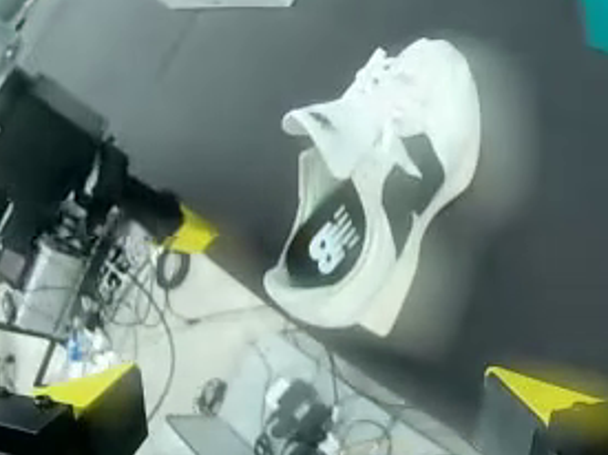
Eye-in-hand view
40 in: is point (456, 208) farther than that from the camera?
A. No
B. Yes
A.
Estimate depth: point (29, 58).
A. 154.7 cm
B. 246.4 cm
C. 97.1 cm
A.
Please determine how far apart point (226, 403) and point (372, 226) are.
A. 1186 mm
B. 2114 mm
A.
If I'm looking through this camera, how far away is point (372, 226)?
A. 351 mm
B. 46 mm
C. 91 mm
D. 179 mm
A.
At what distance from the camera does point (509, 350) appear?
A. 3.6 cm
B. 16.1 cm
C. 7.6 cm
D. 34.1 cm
D.
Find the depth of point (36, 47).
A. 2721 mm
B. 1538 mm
B.
